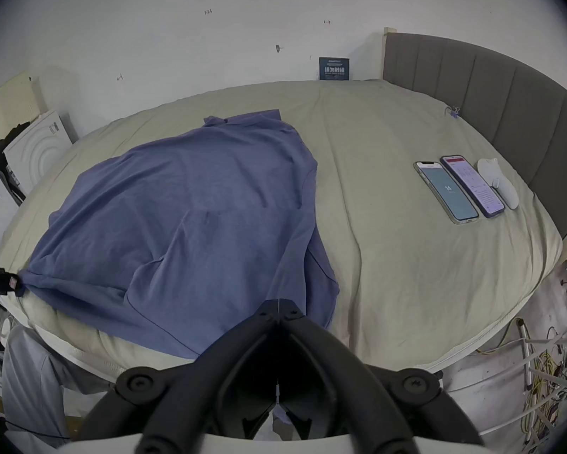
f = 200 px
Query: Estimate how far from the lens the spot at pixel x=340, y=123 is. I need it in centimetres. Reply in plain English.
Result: From the lens, the spot at pixel x=340, y=123 is about 41.5 cm away.
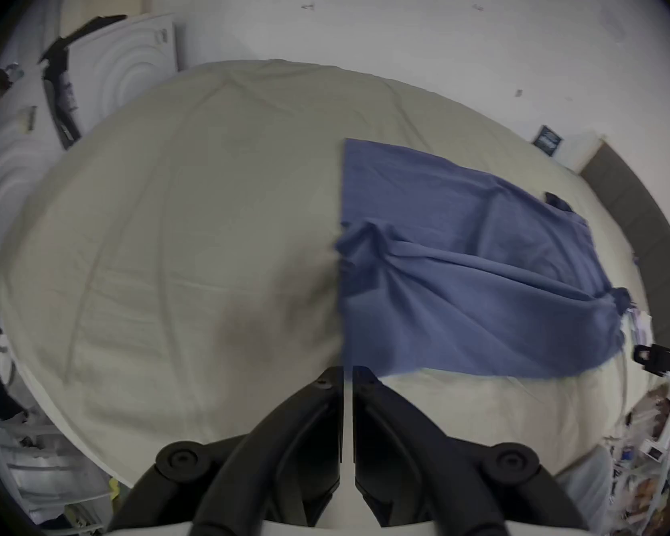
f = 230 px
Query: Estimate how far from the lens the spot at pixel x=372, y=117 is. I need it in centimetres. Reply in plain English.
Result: From the lens, the spot at pixel x=372, y=117 is about 36.8 cm away.
